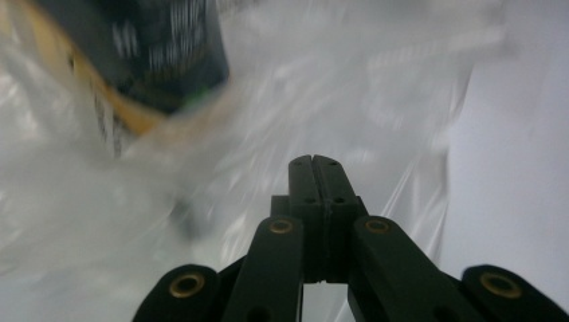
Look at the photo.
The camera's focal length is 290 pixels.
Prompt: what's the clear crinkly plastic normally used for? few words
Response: wrapping or holding items

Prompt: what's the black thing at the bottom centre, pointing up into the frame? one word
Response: gripper

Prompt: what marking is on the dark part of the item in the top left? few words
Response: blurry pale lettering

Prompt: Distance of the spot at pixel (x=360, y=22) from the lens? [mm]
Response: 183 mm from the camera.

Prompt: between the bag at pixel (x=373, y=116) and the spot at pixel (x=140, y=193) which is further from camera
Response: That would be the bag at pixel (x=373, y=116).

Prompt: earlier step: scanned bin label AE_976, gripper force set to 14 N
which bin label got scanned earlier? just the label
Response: AE_976

Prompt: Where along the depth axis is the spot at pixel (x=489, y=150), counting from the camera? [mm]
Response: Estimated at 173 mm.

Prompt: Ranking the spot at pixel (x=259, y=196) and the spot at pixel (x=495, y=28) by distance from the camera, which comes out farther?
Response: The spot at pixel (x=495, y=28) is further.

